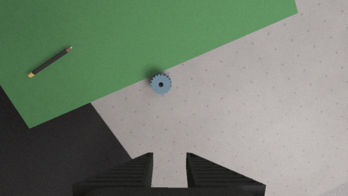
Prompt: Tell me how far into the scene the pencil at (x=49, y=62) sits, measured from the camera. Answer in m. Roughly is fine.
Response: 0.37 m

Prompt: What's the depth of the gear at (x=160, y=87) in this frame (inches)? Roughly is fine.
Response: 15 in

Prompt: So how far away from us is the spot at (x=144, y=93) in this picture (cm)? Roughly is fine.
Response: 40 cm

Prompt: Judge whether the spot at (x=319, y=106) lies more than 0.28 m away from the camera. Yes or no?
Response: yes

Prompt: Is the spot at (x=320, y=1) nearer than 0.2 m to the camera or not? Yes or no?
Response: no

